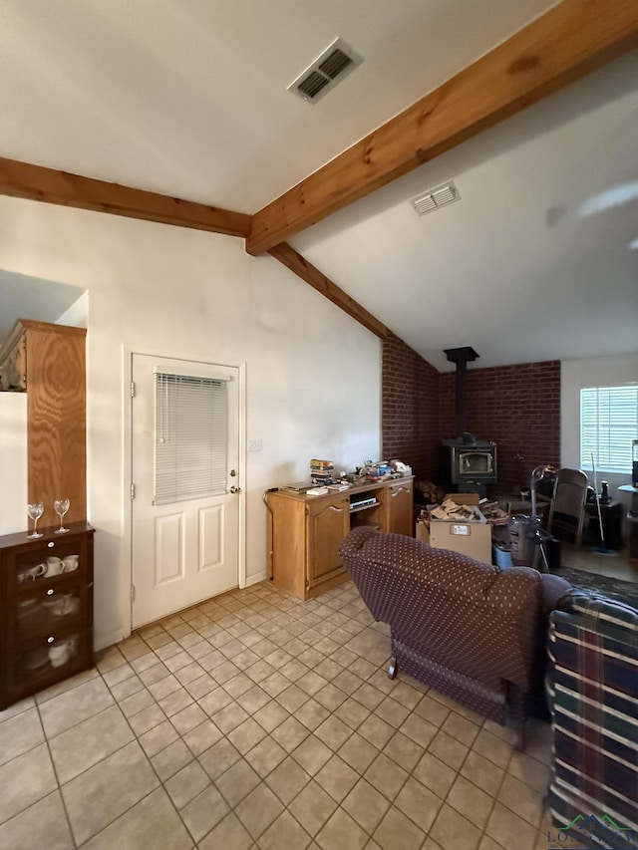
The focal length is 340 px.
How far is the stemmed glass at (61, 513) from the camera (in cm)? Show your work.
Opposite edges: (61, 499), (64, 533)
Physical span ≈ 21.3 cm
Span in the image = √((64 - 61)² + (533 - 499)²) = 34 px
Distance = focal length · physical span / span in the image = 340 · 21.3 / 34 = 213.0 cm
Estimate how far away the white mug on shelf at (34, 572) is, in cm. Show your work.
Opposite edges: (17, 579), (46, 567)
Physical span ≈ 18.0 cm
Span in the image = √((46 - 17)² + (579 - 567)²) = 31 px
Distance = focal length · physical span / span in the image = 340 · 18.0 / 31 = 197.4 cm
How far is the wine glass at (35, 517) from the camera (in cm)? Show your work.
Opposite edges: (35, 503), (37, 537)
Physical span ≈ 20.7 cm
Span in the image = √((37 - 35)² + (537 - 503)²) = 34 px
Distance = focal length · physical span / span in the image = 340 · 20.7 / 34 = 207.0 cm
